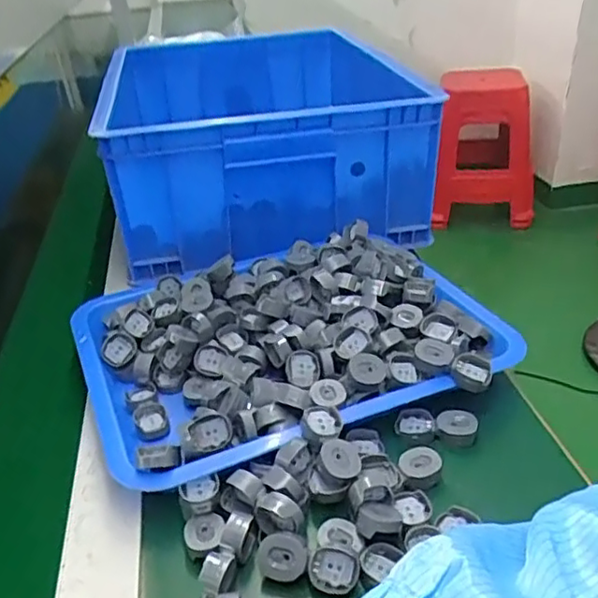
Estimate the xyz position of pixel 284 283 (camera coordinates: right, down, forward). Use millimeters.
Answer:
(-13, -14, 562)

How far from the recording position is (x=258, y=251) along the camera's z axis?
0.686 m

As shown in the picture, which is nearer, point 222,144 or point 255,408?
point 255,408

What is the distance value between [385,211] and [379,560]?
404 millimetres

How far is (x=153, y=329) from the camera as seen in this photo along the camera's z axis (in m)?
0.550

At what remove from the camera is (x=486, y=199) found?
2192mm

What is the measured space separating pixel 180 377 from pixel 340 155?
0.924ft

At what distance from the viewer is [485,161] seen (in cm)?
260.5

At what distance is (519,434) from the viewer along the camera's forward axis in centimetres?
49.4

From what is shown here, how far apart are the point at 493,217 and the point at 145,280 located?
1.816 m

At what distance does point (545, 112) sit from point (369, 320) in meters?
2.036

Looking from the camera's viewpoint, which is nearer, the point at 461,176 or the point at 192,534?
the point at 192,534

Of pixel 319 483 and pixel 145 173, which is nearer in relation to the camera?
pixel 319 483

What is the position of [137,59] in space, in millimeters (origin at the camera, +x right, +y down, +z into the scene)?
(-247, -365, 963)

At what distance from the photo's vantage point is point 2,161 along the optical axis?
1.615 meters

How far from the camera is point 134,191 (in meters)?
0.626

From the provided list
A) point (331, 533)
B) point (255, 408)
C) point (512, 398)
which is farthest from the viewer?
point (512, 398)

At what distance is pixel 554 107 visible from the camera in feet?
7.407

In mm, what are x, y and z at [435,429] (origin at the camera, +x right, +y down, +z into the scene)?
(99, 94, 457)

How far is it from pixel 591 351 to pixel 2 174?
5.211ft

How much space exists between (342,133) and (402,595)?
0.453 meters

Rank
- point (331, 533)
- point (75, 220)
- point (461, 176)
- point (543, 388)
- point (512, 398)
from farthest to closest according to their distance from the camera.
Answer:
1. point (461, 176)
2. point (543, 388)
3. point (75, 220)
4. point (512, 398)
5. point (331, 533)

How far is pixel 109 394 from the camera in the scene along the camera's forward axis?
475 mm
